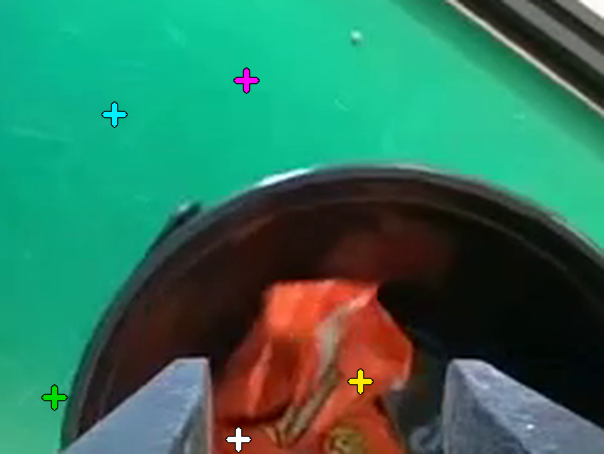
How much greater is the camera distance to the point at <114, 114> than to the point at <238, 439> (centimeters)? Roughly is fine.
7
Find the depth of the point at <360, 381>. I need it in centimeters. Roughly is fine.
28
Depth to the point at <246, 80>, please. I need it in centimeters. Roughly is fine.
34
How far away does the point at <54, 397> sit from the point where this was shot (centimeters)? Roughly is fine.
31
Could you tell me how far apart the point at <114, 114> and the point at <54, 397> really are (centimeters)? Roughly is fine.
11
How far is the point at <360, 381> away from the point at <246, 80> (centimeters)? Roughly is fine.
13
